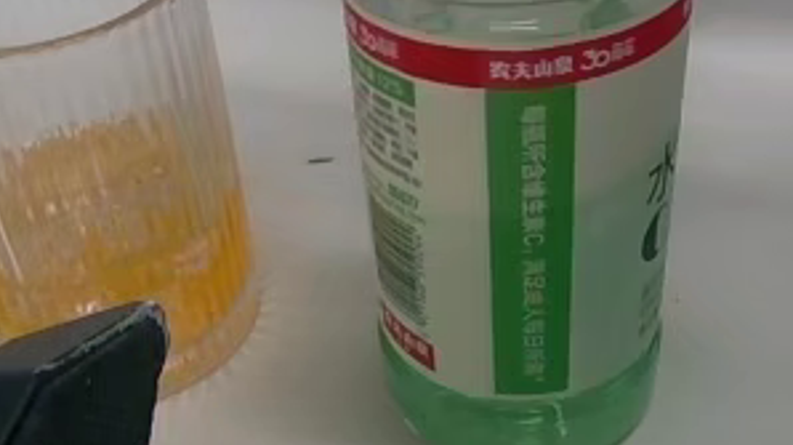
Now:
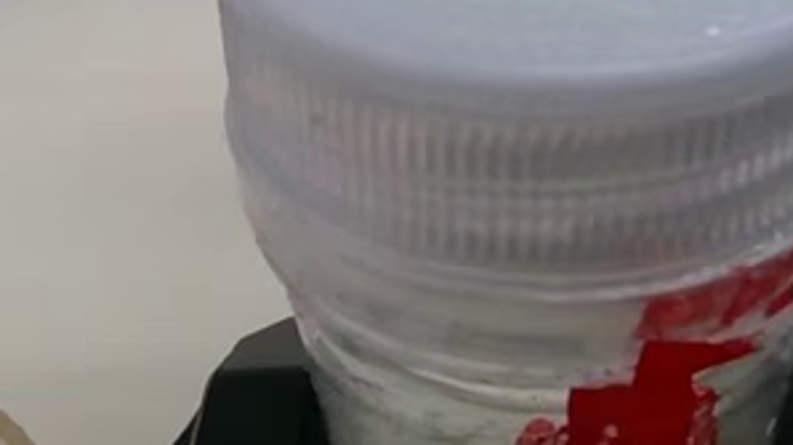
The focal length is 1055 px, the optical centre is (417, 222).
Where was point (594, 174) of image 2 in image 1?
out of view
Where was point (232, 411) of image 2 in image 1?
on the gripper
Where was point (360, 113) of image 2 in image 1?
out of view
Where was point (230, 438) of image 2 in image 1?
on the gripper
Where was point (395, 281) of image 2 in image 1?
out of view
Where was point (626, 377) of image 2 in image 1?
out of view
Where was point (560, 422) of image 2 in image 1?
out of view
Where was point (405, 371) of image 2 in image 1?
out of view
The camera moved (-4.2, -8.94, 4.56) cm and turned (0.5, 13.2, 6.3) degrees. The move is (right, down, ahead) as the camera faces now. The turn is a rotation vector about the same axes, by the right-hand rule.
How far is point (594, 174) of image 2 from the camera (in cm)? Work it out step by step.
Match in image 1: out of view, so can't triangulate
Depth ~ 5.1 cm
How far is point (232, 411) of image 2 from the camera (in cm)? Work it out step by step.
Match in image 1: it moves with the camera, so can't triangulate
Depth ~ 6.9 cm
